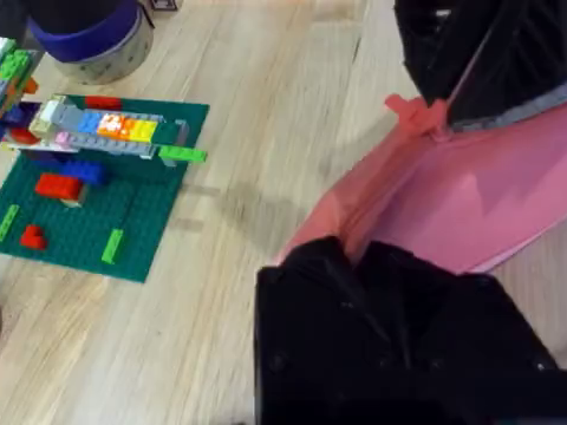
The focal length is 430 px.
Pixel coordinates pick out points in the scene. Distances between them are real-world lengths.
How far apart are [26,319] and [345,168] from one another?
0.254 meters

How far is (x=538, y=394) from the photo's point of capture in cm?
10.1

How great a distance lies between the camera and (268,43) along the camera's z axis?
389mm

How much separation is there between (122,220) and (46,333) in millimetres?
95

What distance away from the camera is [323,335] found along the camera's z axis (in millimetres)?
132

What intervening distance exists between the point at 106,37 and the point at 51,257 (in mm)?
197

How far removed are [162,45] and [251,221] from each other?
21.7cm

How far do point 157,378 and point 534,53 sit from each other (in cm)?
25.2

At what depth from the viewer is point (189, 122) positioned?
0.355 meters

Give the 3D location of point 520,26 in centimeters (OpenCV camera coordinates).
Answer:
(7.7, -6.1, 15.0)

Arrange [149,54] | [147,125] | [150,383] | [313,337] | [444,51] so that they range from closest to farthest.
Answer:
1. [313,337]
2. [444,51]
3. [150,383]
4. [147,125]
5. [149,54]

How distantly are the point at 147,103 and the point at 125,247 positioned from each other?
5.42 inches

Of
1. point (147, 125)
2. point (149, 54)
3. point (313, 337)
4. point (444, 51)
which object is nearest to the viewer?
point (313, 337)

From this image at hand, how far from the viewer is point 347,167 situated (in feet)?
1.042

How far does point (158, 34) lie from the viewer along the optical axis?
0.416 metres

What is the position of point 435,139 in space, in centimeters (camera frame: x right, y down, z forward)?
(7.1, -3.4, 21.2)

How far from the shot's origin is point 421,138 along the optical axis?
0.693ft

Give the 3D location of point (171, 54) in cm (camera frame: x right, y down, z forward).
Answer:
(-10.6, -14.9, 40.0)

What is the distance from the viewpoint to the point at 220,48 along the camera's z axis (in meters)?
0.394

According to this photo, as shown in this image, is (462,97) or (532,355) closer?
(532,355)

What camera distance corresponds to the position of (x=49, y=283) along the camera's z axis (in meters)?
0.303

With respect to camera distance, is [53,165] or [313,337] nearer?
[313,337]
